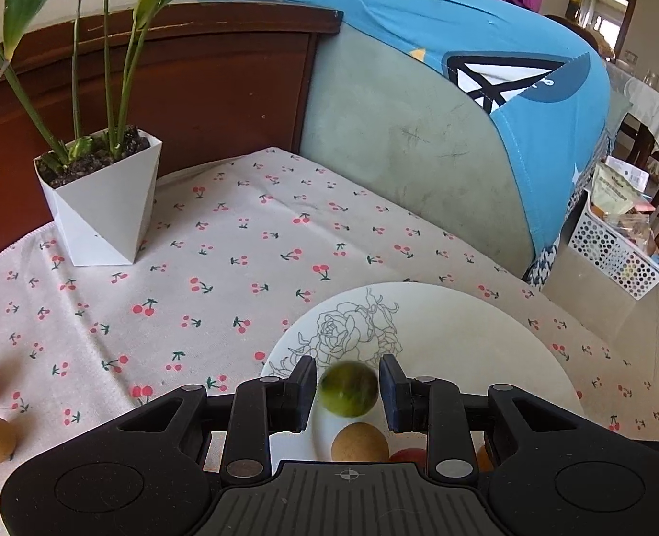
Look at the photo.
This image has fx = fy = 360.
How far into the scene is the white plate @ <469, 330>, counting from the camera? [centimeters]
23.1
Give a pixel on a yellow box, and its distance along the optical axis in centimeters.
not found
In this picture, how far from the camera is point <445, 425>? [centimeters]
7.5
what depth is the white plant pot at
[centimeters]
20.0
